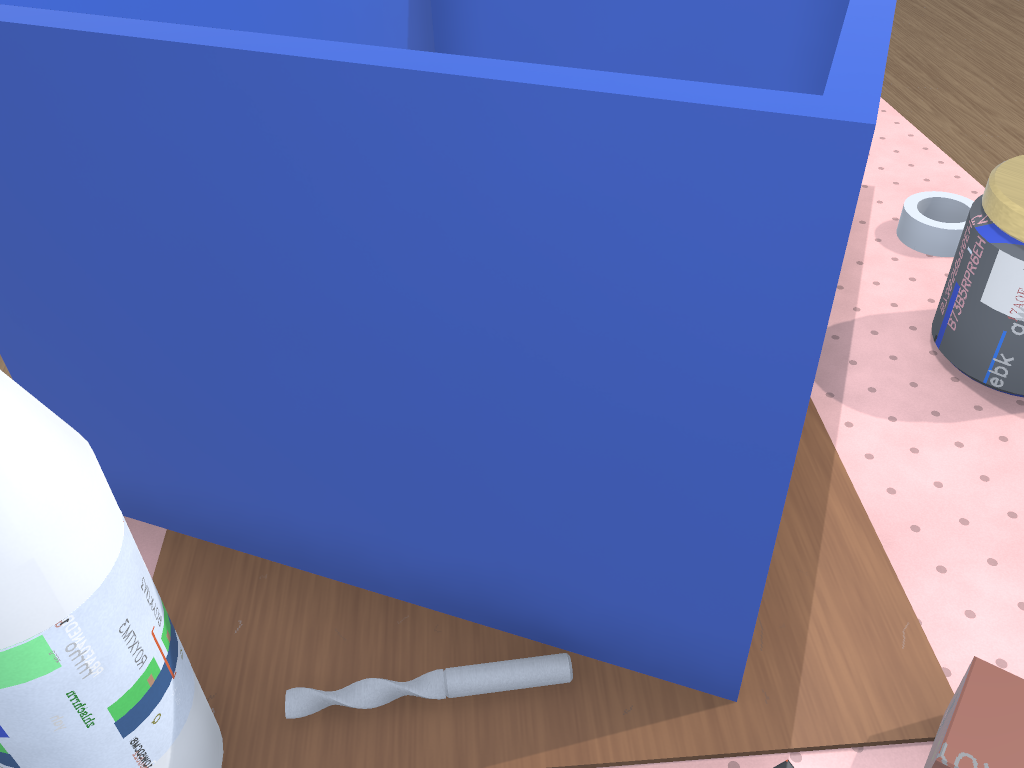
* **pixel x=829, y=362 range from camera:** 48 cm
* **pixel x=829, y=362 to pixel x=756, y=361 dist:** 27 cm
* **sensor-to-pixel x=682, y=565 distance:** 29 cm
